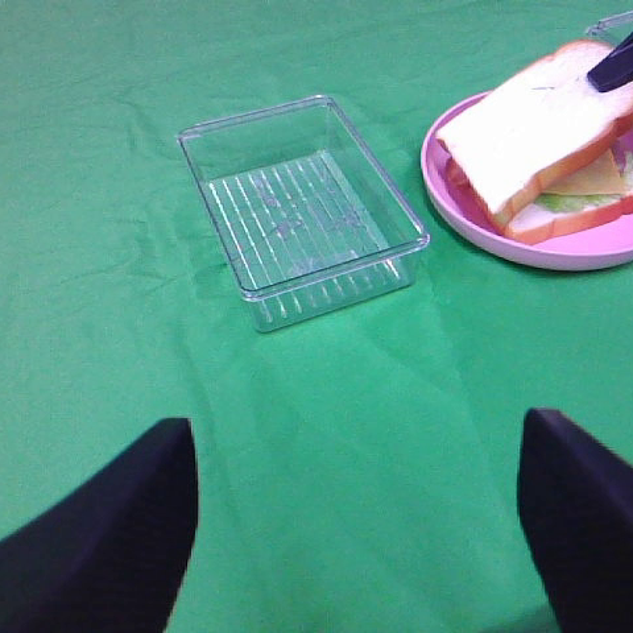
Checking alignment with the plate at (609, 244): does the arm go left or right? right
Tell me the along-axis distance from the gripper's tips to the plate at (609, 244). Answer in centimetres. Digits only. 36.8
